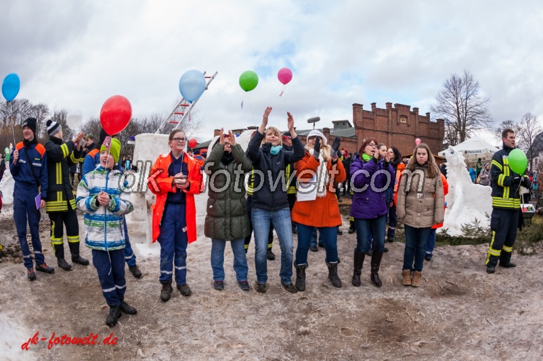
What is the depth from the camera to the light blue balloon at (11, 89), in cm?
556.2
